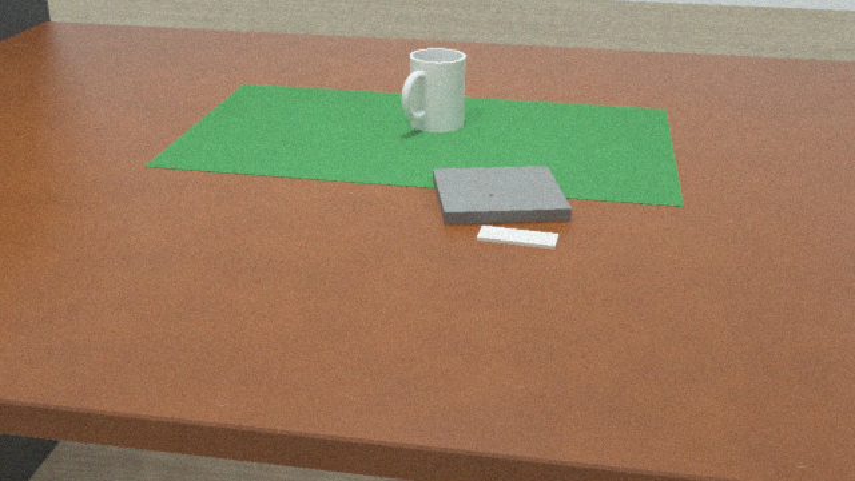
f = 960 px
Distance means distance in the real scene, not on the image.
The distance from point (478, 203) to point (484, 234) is 1.9 in.
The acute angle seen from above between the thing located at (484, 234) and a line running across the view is 14°.
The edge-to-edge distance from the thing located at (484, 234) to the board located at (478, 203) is 0.5 in.
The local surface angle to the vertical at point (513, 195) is 90°.
